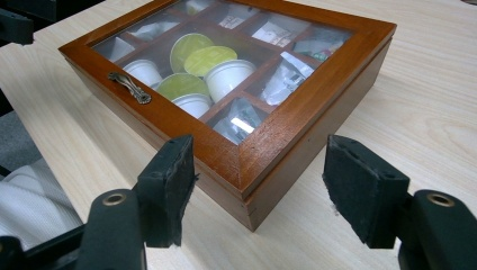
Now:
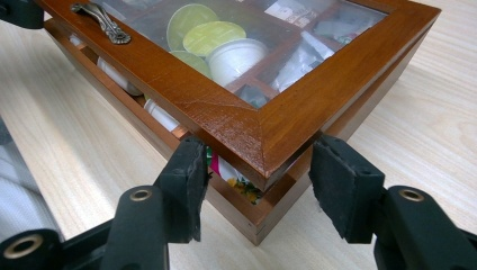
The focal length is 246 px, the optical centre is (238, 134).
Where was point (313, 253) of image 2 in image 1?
[301, 235]
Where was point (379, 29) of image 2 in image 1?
[345, 45]
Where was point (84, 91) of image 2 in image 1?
[101, 112]
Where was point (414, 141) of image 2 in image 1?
[387, 137]
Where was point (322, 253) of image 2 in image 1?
[309, 235]
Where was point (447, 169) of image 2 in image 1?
[415, 159]
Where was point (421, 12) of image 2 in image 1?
[380, 29]
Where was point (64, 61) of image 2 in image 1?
[82, 87]
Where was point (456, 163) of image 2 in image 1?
[423, 153]
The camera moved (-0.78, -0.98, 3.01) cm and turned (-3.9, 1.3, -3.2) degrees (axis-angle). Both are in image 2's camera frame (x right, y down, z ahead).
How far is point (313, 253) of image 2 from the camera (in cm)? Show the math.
In image 1: (301, 235)
Lens distortion: small
Without the rotation = (301, 235) rotated by (3.9, -1.3, 3.2) degrees = (288, 219)
Parallax in y = 219 - 253 = -34 px
Pixels from centre = 219 - 134 = 85 px
Depth = (focal length * move down - pixels from centre * move ahead) / parallax = (246 * (-0.98) - 85 * 3.01) / (-34) = (-241.08 - 255.85) / (-34) = -496.93 / (-34) = 14.6 cm
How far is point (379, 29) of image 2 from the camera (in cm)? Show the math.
In image 1: (345, 45)
Lens distortion: small
Without the rotation = (345, 45) rotated by (3.9, -1.3, 3.2) degrees = (346, 33)
Parallax in x = 346 - 379 = -33 px
Pixels from centre = 346 - 238 = 108 px
Depth = (focal length * move right - pixels from centre * move ahead) / parallax = (246 * (-0.78) - 108 * 3.01) / (-33) = (-191.88 - 325.08) / (-33) = -516.96 / (-33) = 15.7 cm
